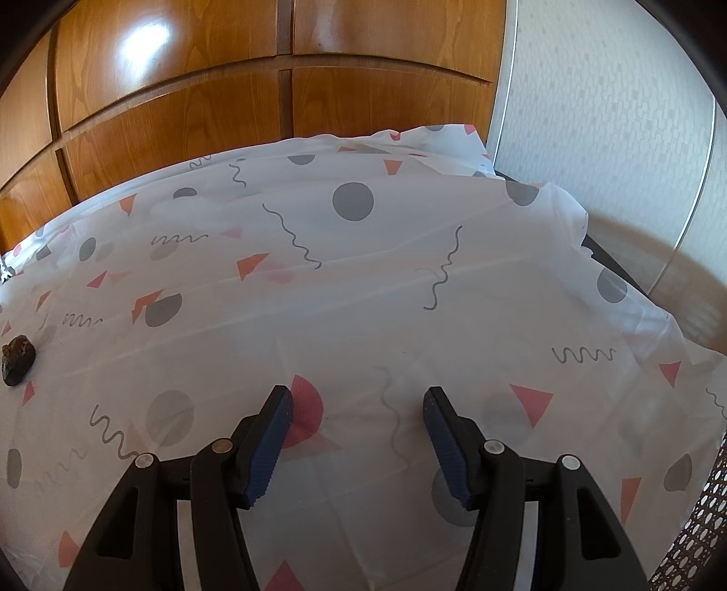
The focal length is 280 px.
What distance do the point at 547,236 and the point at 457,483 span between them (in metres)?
0.203

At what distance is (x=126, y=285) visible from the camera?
169mm

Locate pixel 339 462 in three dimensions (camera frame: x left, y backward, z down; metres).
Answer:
(0.007, -0.101, 0.058)

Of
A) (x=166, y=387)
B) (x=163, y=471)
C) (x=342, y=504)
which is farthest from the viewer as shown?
(x=166, y=387)

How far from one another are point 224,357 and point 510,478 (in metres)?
0.134

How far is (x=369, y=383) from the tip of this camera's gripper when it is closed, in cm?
0.8

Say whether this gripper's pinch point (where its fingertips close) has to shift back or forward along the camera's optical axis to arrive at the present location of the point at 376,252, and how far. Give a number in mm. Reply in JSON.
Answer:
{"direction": "forward", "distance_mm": 66}

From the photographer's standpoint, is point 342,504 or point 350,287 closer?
point 342,504

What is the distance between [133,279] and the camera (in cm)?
17.3

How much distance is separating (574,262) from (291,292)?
0.708 feet

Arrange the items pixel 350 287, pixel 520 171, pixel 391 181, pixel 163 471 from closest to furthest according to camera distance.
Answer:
1. pixel 163 471
2. pixel 350 287
3. pixel 391 181
4. pixel 520 171

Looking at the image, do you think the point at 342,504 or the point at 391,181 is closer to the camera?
the point at 342,504

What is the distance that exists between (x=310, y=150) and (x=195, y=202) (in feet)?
0.629

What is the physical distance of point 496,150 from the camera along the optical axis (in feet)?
1.412

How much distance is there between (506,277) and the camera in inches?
7.15

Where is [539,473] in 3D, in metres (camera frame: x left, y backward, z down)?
(-0.055, -0.062, 0.047)

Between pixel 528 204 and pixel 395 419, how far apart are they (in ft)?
0.619

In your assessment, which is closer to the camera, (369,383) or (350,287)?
(369,383)

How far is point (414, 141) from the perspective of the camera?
319 mm

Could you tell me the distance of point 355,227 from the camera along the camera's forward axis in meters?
0.202

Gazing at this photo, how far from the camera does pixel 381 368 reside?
0.433 feet

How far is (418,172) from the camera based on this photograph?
28.7 cm

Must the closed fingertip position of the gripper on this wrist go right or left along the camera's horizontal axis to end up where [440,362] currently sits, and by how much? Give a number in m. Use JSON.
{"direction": "right", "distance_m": 0.041}

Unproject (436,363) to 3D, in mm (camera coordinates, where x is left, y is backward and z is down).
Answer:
(-40, -136, 23)

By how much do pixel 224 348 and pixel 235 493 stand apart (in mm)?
91

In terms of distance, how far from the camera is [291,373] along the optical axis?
128mm

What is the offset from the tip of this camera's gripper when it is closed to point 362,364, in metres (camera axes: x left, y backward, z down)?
(-0.001, -0.004, -0.014)
